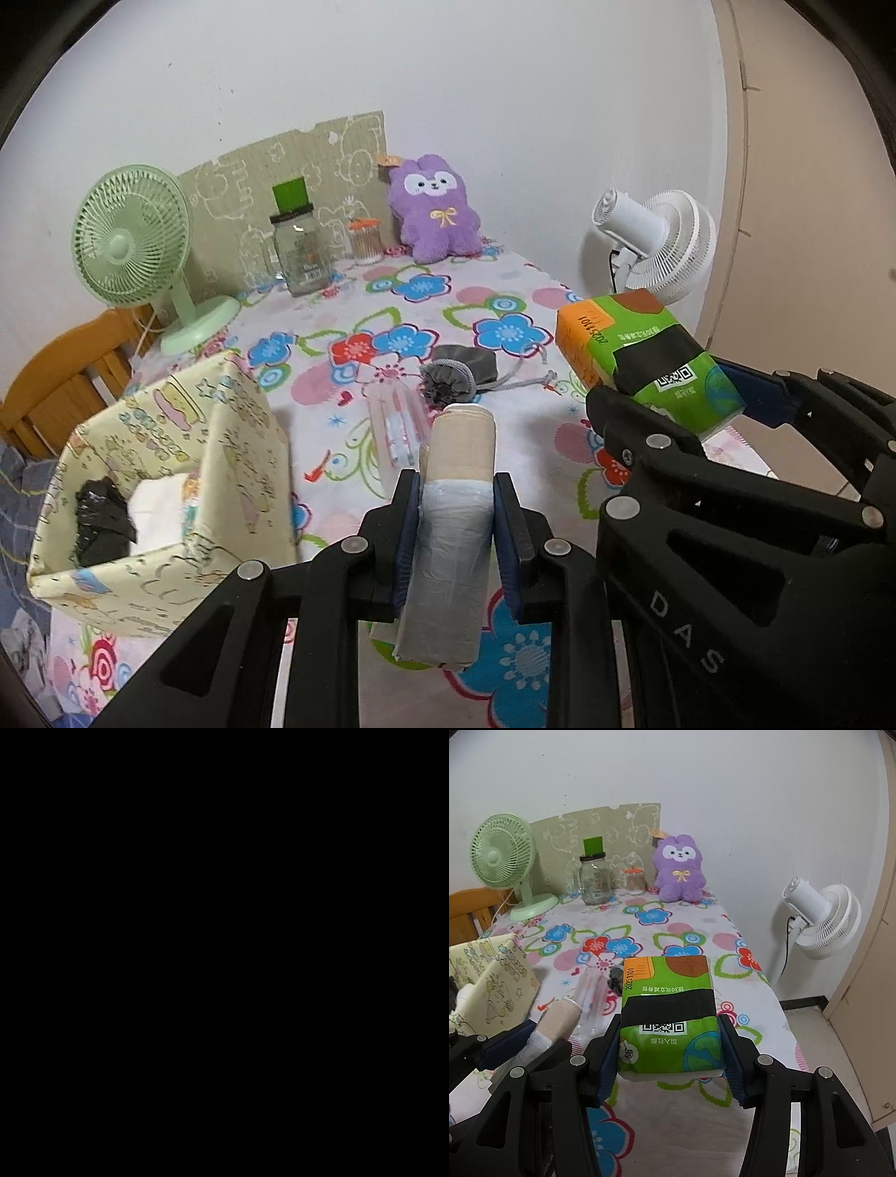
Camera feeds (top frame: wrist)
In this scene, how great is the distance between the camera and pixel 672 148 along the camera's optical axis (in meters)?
0.637

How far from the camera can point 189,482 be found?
0.187 m

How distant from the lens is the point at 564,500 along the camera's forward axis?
20.4 cm

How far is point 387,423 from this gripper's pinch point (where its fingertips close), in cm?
12.1

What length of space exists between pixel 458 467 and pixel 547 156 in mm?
754

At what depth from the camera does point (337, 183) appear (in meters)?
0.527

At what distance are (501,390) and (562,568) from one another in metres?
0.224

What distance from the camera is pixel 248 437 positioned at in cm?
17.5

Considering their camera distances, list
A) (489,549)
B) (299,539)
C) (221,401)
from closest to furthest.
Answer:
(489,549) < (221,401) < (299,539)

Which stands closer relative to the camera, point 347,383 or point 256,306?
point 347,383

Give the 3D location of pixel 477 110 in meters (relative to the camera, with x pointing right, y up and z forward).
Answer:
(0.053, 0.547, 0.507)

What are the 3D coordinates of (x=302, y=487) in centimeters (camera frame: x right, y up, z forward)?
(-10.9, -7.0, 23.0)

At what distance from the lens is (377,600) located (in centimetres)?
6.3

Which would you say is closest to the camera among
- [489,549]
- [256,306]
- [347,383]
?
[489,549]

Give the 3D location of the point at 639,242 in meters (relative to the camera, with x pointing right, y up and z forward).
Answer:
(0.396, 0.313, 0.599)

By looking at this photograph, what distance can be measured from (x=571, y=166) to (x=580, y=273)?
28.9cm

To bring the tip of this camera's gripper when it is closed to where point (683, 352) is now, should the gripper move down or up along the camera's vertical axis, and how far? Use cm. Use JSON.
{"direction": "up", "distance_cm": 5.0}

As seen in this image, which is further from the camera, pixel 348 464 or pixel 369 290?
pixel 369 290

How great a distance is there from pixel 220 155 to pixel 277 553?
2.145 ft

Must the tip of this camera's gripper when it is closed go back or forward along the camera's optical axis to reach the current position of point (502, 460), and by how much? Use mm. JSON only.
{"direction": "forward", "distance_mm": 103}

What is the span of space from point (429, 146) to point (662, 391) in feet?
2.113

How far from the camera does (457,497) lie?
107 millimetres

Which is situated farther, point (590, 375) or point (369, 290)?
point (369, 290)

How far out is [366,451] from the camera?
251mm

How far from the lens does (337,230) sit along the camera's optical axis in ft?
1.909

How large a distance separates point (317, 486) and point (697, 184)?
124.0cm

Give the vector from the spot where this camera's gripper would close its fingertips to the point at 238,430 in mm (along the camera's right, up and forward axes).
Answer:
(-117, 13, 33)
